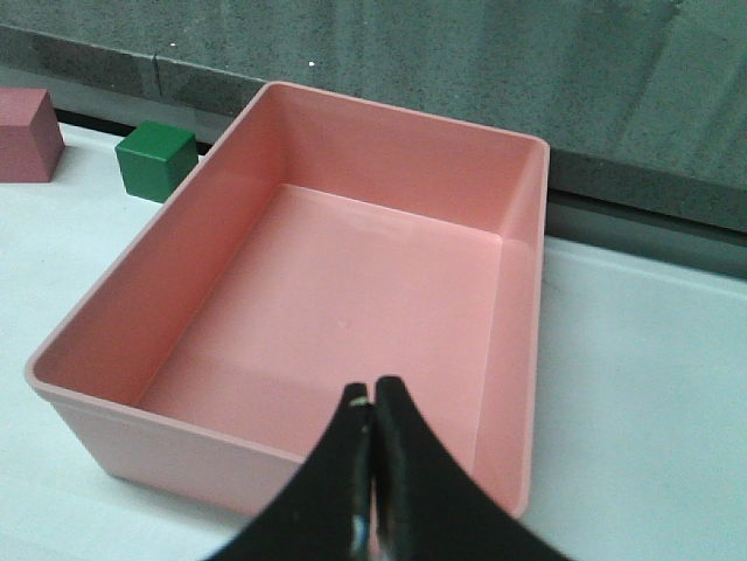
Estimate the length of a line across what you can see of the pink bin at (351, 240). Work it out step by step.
Actual size ≈ 25.1 cm
Edge pixels: (93, 288), (537, 314)
Size in the image = √((537 − 93)² + (314 − 288)²) = 445 px
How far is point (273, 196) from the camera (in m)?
0.537
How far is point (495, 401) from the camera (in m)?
0.362
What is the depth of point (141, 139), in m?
0.506
